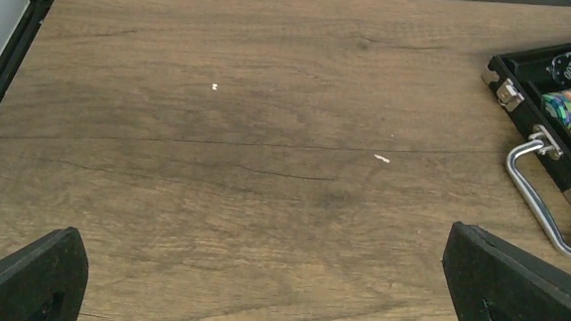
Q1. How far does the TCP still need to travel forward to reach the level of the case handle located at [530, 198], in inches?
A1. Approximately 8.1 inches.

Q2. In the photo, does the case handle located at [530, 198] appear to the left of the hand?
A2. No.

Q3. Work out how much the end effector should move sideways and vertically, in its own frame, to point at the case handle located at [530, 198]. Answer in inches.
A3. 9.3 inches to the right / 5.7 inches down.

